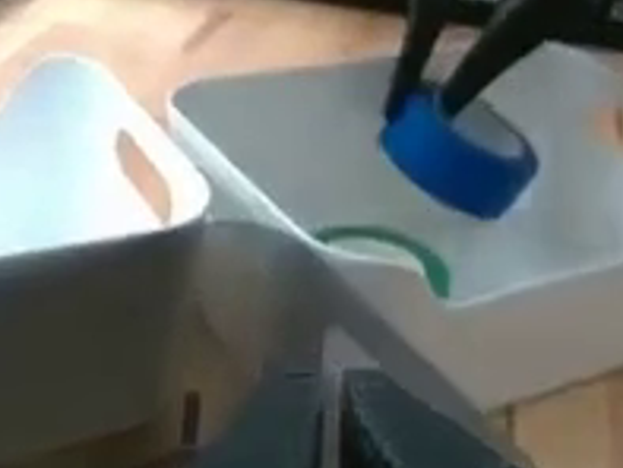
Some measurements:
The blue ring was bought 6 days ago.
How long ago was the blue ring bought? The blue ring was bought 6 days ago.
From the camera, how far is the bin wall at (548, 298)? That's 353 millimetres.
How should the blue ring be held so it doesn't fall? Grip its rim firmly
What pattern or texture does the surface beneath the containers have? It has a light brown, wood-like look with some darker marks.
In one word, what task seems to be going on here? Sorting
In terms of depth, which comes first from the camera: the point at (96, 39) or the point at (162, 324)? Pretty sure it's the point at (162, 324).
